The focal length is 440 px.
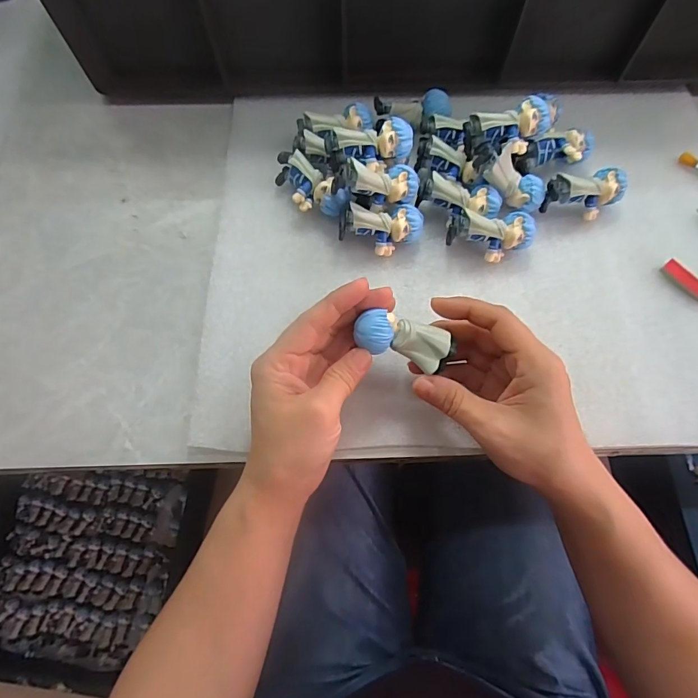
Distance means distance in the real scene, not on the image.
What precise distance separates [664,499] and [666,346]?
0.701 ft

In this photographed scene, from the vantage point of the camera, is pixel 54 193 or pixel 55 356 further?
pixel 54 193

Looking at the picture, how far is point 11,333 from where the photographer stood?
0.322m

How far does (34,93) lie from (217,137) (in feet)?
0.608

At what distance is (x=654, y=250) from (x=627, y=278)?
34 millimetres

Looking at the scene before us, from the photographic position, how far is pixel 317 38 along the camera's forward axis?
1.151 ft

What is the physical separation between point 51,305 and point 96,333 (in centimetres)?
4.4

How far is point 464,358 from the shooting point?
294 mm

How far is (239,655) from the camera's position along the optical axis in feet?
0.792

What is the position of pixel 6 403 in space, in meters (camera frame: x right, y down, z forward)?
(-0.238, 0.038, 0.304)

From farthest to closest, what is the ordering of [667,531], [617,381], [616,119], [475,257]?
[667,531] → [616,119] → [475,257] → [617,381]

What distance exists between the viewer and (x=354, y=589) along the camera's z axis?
41.3 cm

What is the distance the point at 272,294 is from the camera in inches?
12.80

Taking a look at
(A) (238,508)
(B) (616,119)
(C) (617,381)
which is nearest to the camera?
(A) (238,508)

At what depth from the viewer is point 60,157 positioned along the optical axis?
37.9 centimetres

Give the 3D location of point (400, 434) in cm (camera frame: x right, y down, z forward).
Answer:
(3.4, 5.7, 29.4)

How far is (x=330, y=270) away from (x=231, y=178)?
119 millimetres

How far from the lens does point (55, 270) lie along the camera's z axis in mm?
342

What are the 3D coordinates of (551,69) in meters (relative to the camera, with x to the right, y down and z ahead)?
(0.180, -0.248, 0.389)

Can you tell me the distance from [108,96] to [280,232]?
22.6 centimetres

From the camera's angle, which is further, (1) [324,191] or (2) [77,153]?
(2) [77,153]

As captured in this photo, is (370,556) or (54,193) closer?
(54,193)

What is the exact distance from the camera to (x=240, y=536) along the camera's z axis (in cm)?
23.9
